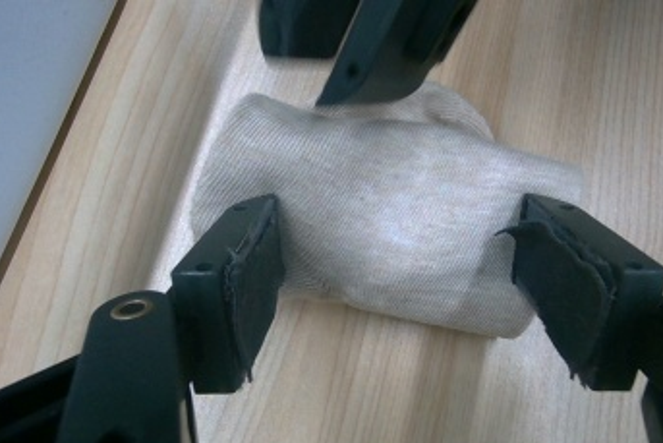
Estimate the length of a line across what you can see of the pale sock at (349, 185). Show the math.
True size ~ 6.6 cm
Opposite edges: (209, 154), (512, 223)
Size in the image = sqrt((512 - 209)**2 + (223 - 154)**2) = 311 px
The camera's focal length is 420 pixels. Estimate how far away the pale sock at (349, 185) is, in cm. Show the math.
Distance = focal length * true size / size in the image = 420 * 6.6 / 311 = 8.9 cm
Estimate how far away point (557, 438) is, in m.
0.11
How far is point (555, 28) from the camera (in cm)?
14.6
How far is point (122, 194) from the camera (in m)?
0.13
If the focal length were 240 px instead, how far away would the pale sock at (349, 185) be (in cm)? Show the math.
Distance = focal length * true size / size in the image = 240 * 6.6 / 311 = 5.1 cm
